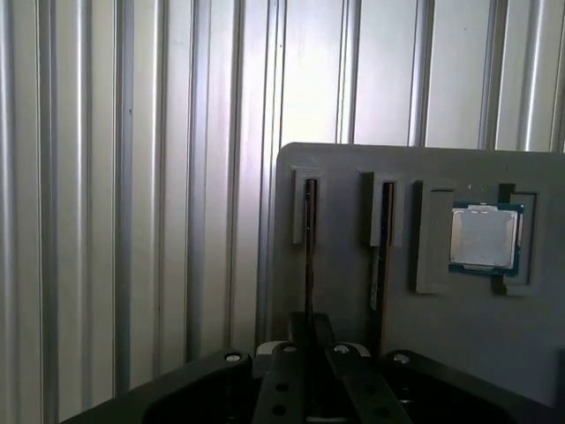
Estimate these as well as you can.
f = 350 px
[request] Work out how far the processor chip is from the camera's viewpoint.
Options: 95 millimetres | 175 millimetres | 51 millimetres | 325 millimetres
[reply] 175 millimetres
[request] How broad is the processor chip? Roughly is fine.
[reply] 33 millimetres
